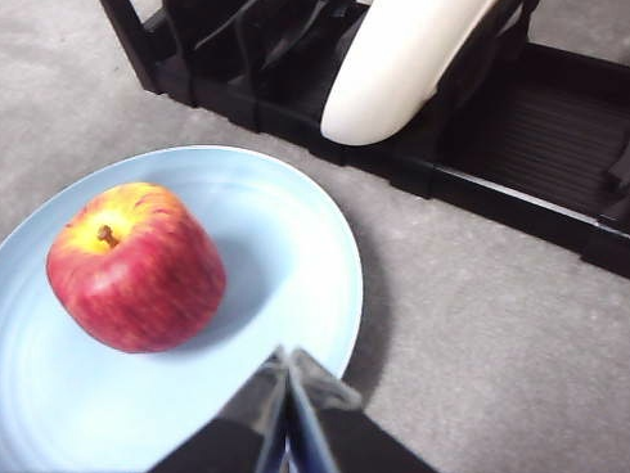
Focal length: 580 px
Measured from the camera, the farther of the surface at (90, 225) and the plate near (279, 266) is the plate near (279, 266).
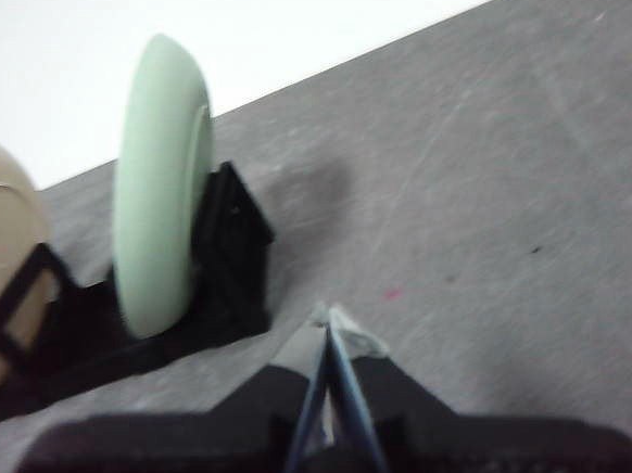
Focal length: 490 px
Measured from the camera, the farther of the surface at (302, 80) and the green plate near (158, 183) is the surface at (302, 80).
